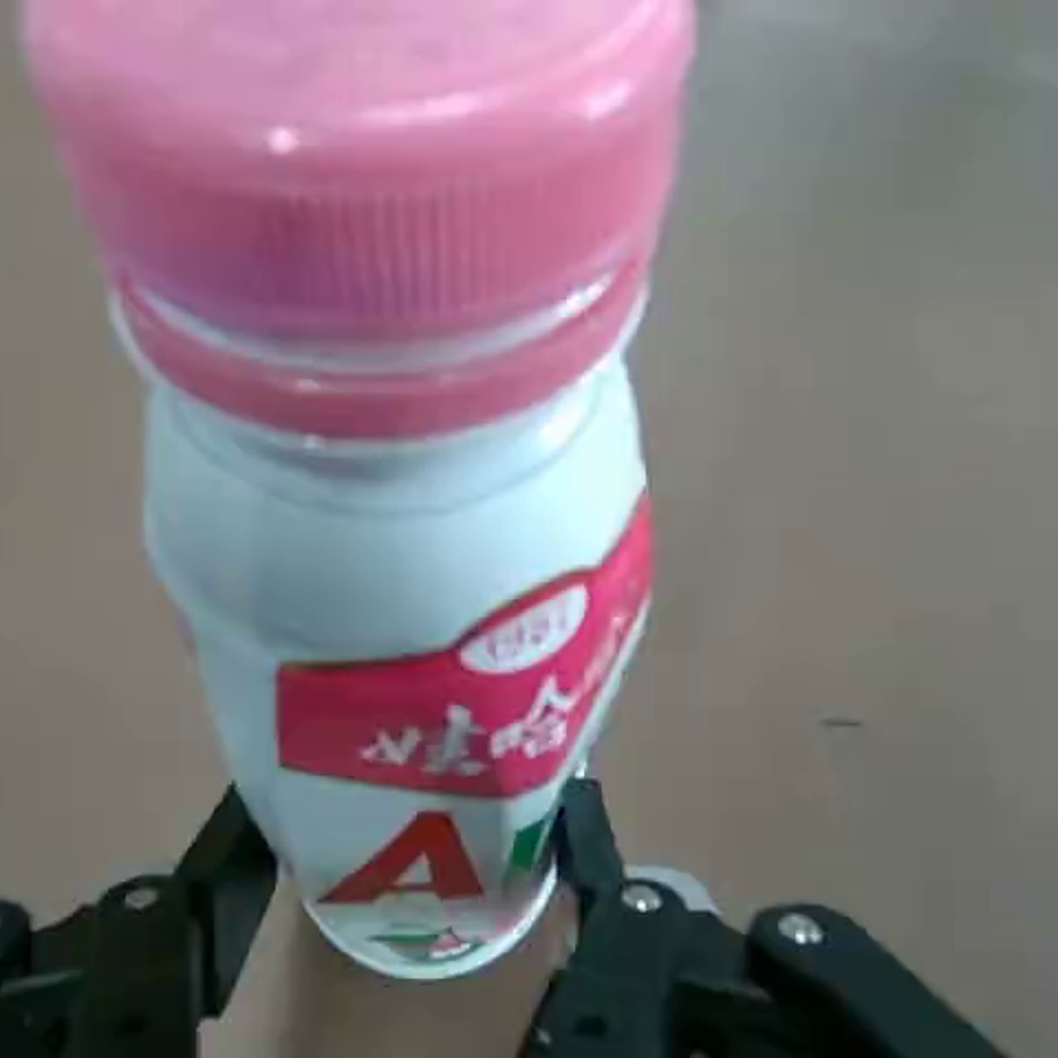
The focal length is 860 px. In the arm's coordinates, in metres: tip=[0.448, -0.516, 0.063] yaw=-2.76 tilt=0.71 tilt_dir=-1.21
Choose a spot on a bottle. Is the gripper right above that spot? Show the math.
Bottle: pixel (417, 532)
Going straight down, the gripper lands at: (419, 818)
Offset right in the picture: about 0.004 m
Offset up in the picture: about -0.005 m, after correcting for the viewing angle (in raw pixels, the point is above the landing spot)
Picture right, in the arm's axes = (cos(yaw), sin(yaw)) = (cos(-2.76), sin(-2.76)) = (-0.928, -0.372)
Picture up, in the arm's axes = (-sin(yaw), cos(yaw)) = (0.372, -0.928)
Move = offset right * picture right + offset up * picture up = 0.004 * (-0.928, -0.372) + (-0.005) * (0.372, -0.928) = (-0.006, 0.003) m
Target = tip + move = (0.448, -0.516) + (-0.006, 0.003) = (0.442, -0.513) m
Length of the move = sqrt((-0.006)^2 + 0.003^2) = 0.007 m
Lined up (within 0.02 m)? 0.007 < 0.02, so yes
